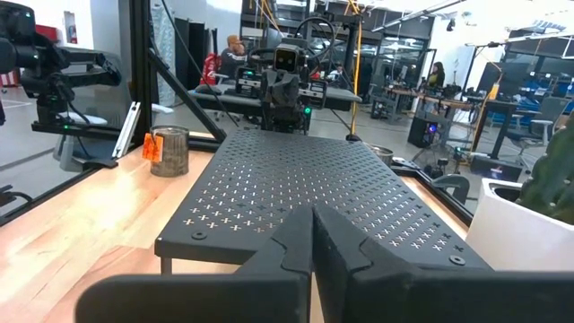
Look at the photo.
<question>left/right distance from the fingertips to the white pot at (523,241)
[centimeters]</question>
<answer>It comes to 23 cm right.</answer>
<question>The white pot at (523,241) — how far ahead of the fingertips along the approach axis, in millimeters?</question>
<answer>Something like 148 mm.</answer>
